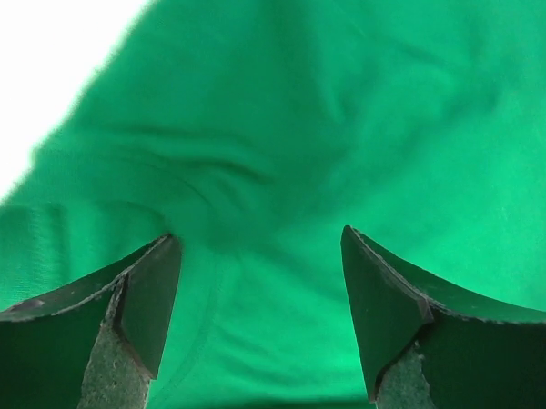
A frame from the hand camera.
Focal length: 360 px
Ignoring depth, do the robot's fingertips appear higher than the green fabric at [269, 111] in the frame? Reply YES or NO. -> NO
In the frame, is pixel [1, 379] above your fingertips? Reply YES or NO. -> NO
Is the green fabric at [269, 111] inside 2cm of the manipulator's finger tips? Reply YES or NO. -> NO
